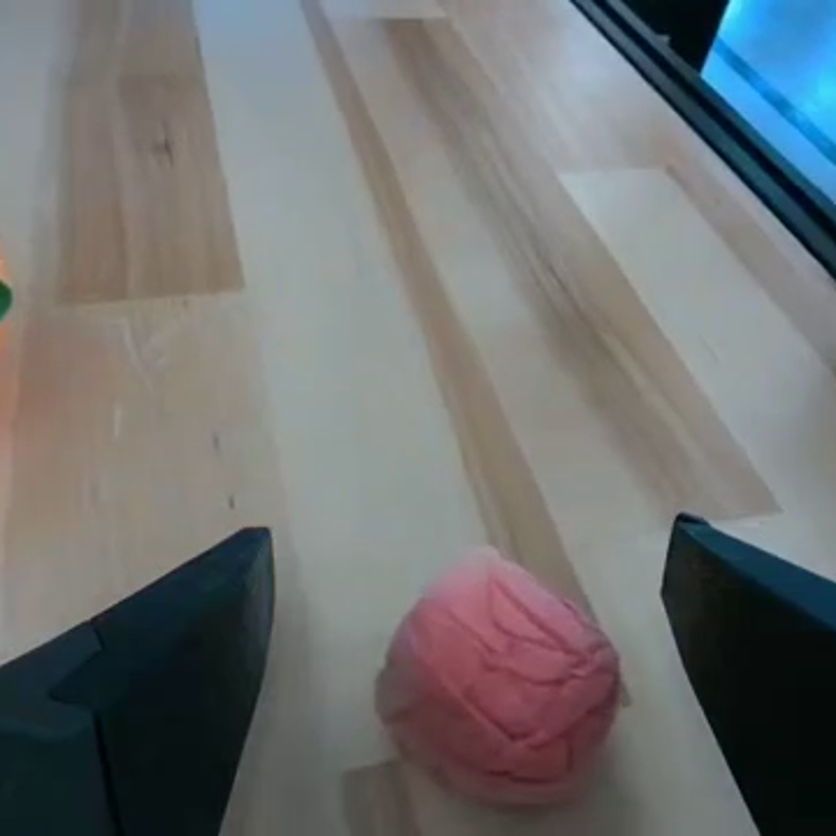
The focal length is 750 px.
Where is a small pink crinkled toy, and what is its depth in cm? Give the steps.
Position in the image: (498, 681)
Edge pixels: (404, 620), (595, 751)
Size in the image = √((595 − 404)² + (751 − 620)²) = 232 px
True size ≈ 2.8 cm
Distance = focal length × true size / size in the image = 750 × 2.8 / 232 = 9.1 cm
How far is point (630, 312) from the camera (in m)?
0.175
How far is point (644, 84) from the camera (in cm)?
25.5
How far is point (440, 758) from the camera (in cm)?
9.4
